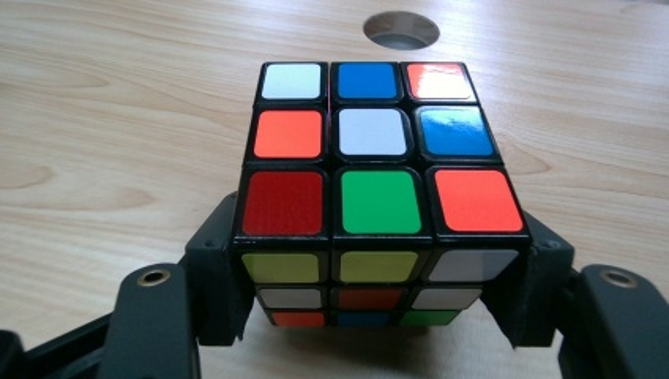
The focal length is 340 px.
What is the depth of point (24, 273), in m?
0.123
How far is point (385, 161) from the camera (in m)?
0.069
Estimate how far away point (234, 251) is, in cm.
6.3
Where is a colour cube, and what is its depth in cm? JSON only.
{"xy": [379, 221], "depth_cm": 6.2}
